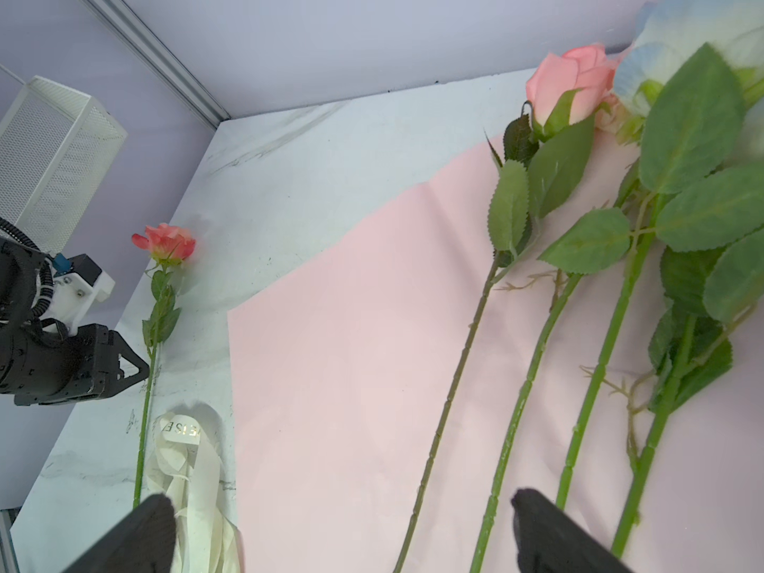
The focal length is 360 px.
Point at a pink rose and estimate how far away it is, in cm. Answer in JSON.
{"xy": [570, 75], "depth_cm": 24.6}
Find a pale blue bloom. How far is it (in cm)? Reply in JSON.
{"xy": [693, 25], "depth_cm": 16.5}
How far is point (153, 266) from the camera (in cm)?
61.9
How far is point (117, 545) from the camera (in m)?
0.074
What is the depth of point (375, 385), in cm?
29.2
